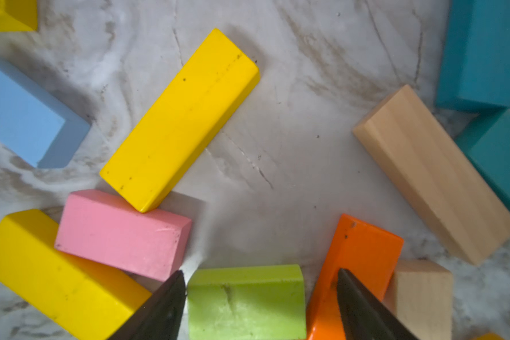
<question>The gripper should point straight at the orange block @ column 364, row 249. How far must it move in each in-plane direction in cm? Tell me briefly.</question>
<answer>It needs 5.1 centimeters right and 1.1 centimeters up.</answer>
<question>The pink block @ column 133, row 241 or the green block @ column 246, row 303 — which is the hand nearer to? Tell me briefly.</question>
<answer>That's the green block.</answer>
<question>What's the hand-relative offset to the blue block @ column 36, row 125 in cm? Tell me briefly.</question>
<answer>I'd say 11.2 centimeters left, 6.4 centimeters up and 3.0 centimeters forward.</answer>
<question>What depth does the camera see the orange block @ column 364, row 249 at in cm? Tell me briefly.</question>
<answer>Roughly 9.7 centimeters.</answer>
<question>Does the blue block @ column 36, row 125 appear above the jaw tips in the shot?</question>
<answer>Yes.</answer>
